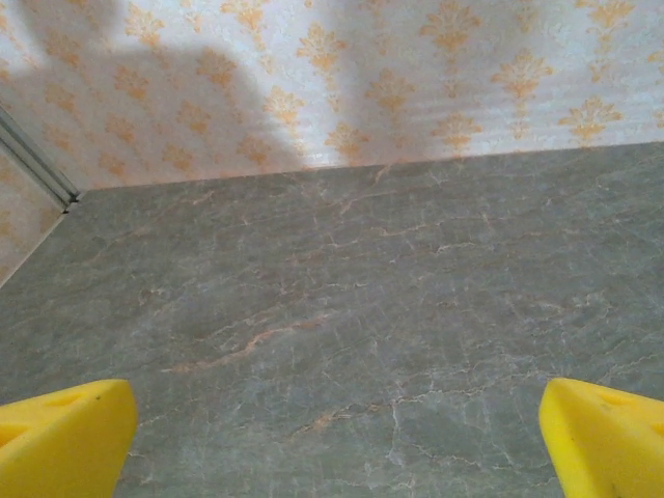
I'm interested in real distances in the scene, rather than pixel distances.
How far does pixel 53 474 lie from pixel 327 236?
0.42 m

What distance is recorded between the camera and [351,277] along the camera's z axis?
43.2cm

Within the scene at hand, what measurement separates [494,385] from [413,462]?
0.285 feet

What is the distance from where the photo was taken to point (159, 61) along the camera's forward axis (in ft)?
1.71

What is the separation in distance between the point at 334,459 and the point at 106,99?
0.58m

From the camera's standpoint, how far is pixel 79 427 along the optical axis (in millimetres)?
74

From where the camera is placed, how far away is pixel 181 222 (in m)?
0.58

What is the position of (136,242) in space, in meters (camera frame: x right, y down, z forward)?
(-0.287, -0.005, 0.580)

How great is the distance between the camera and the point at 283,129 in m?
0.56

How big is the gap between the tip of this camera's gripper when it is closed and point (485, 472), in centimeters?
24.8

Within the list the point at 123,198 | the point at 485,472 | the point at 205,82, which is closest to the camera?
the point at 485,472

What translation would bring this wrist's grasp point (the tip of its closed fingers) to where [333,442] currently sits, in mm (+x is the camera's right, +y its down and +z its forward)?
(-2, 122, 229)

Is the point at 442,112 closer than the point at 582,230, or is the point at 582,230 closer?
the point at 582,230

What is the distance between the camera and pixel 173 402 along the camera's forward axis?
38.6cm

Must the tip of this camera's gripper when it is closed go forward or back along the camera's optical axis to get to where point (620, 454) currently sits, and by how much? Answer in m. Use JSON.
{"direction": "back", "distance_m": 0.024}

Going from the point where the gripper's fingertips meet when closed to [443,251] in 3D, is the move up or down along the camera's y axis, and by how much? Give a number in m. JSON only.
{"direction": "up", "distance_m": 0.029}

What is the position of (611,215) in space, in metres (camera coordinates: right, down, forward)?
(0.272, -0.030, 0.397)

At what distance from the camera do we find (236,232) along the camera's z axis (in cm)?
53.4

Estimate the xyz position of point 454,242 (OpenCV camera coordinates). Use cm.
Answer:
(12.5, -0.3, 42.6)

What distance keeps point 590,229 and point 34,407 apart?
442 millimetres

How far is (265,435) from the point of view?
1.120 feet

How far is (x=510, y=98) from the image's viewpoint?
0.45m

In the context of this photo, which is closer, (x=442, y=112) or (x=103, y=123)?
(x=442, y=112)

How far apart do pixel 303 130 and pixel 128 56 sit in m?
0.25

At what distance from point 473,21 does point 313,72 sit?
184mm

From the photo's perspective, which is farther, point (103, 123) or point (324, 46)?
point (103, 123)

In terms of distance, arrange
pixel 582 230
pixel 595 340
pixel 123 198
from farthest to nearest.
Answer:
pixel 123 198
pixel 582 230
pixel 595 340
